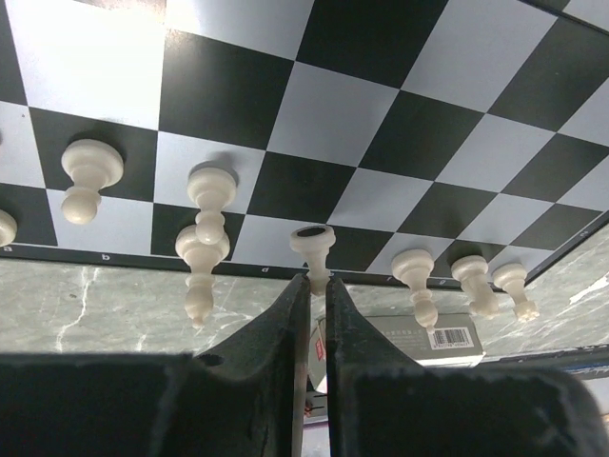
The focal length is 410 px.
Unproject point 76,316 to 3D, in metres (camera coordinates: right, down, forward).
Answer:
(-0.125, 0.048, 0.234)

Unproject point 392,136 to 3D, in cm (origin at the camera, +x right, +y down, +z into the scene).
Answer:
(2.8, -2.9, 13.0)

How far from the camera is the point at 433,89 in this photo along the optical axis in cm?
11.7

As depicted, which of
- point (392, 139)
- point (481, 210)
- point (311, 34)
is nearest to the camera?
point (311, 34)

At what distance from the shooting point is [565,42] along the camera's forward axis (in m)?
0.108

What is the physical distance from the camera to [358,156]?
0.445 ft

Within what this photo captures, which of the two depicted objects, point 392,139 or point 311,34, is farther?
point 392,139

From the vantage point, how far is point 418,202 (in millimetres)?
157

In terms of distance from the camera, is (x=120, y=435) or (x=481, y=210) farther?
(x=481, y=210)

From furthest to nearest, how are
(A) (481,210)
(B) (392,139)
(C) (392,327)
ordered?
(C) (392,327) > (A) (481,210) > (B) (392,139)

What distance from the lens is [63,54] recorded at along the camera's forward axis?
0.101 meters

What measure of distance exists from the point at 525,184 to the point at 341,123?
0.083m

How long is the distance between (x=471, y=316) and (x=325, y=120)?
234 mm

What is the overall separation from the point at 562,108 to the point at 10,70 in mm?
156

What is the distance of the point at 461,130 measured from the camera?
130 mm

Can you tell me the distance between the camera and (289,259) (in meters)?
0.180

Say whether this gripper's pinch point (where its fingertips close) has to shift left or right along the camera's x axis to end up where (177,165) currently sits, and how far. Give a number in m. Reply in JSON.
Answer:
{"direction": "left", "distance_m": 0.045}

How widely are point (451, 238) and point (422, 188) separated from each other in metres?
0.041

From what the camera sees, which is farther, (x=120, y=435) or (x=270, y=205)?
(x=270, y=205)

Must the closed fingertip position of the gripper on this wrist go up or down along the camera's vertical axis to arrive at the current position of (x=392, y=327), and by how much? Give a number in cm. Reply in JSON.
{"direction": "down", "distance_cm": 4.9}

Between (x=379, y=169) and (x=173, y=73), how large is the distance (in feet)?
0.233

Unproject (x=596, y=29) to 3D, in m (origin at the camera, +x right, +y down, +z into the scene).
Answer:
(0.080, -0.055, 0.105)

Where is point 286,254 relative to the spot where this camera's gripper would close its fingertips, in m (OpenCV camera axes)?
(-0.013, -0.007, 0.028)

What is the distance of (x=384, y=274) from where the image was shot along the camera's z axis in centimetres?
19.9

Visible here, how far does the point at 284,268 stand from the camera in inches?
7.31

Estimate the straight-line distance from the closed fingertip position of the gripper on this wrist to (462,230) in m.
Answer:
0.072

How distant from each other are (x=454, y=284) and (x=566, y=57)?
132 mm
